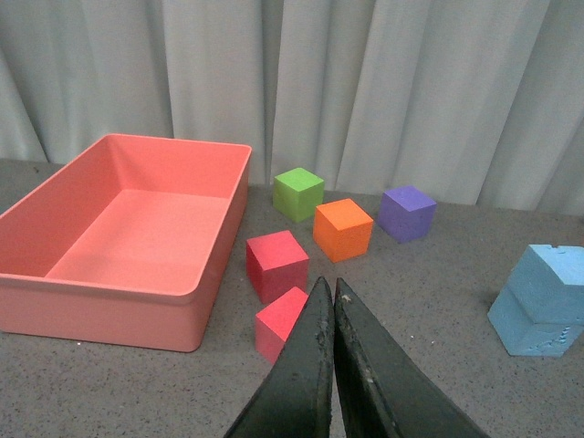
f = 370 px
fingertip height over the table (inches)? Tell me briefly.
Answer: The tips are 11 in up.
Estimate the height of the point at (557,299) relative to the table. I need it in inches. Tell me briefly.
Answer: Its height is 4 in.
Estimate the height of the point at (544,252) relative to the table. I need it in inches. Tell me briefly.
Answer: Its height is 5 in.
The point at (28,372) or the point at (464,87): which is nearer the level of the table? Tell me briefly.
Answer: It's the point at (28,372).
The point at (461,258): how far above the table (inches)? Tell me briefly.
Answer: It's 0 in up.
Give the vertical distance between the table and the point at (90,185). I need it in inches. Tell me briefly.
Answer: Its height is 2 in.
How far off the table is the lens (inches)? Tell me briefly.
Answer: It's 13 in up.
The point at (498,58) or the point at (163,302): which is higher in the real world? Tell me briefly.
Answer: The point at (498,58) is higher.
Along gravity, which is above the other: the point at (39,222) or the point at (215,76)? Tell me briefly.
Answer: It's the point at (215,76).
